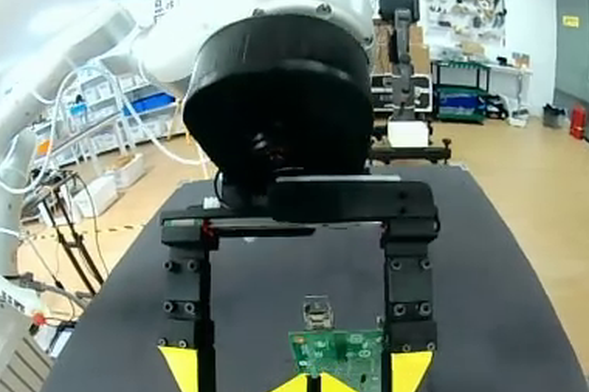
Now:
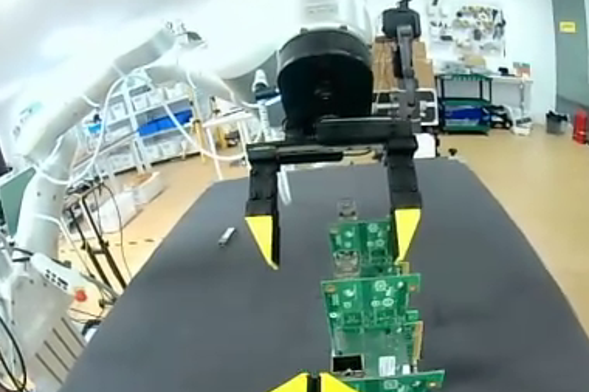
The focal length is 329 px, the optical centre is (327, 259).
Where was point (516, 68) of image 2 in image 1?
[516, 59]
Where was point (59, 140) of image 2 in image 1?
[14, 140]
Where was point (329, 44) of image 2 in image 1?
[275, 44]
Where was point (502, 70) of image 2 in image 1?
[501, 60]
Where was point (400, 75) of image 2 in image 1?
[396, 60]
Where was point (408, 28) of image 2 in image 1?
[406, 12]
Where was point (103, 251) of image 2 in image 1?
[77, 245]
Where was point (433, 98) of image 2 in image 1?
[428, 84]
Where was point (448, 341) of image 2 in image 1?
out of view
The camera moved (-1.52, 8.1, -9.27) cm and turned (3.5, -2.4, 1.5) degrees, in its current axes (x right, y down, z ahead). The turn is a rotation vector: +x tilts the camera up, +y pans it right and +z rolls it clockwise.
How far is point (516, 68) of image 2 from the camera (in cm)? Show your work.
Same point in image 1: (516, 59)
Lens distortion: too large to triangulate
Estimated depth ≈ 334.9 cm
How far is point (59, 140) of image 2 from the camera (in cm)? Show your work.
Same point in image 1: (14, 140)
Lens distortion: too large to triangulate
Estimated depth ≈ 58.7 cm
